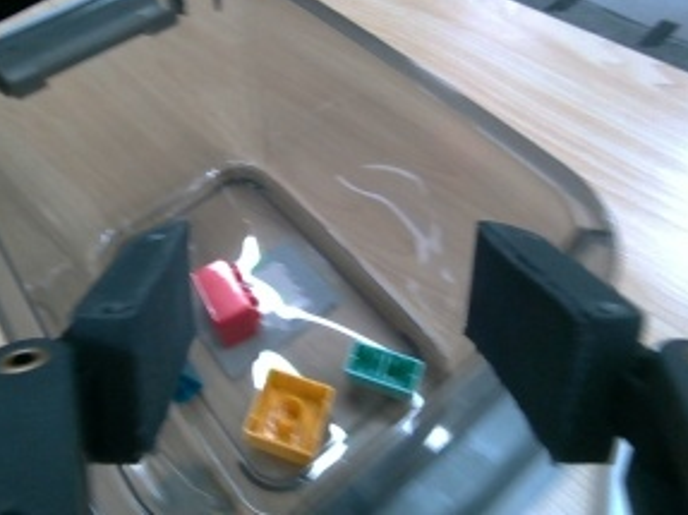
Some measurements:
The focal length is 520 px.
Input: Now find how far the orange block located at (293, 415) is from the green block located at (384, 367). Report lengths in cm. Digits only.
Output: 4.7
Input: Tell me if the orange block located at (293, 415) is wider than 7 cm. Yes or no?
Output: no
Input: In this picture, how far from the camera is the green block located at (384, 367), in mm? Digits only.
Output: 241
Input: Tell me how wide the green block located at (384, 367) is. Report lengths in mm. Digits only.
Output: 20
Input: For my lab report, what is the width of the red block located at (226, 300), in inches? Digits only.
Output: 0.9
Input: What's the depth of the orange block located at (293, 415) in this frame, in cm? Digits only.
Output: 23.1
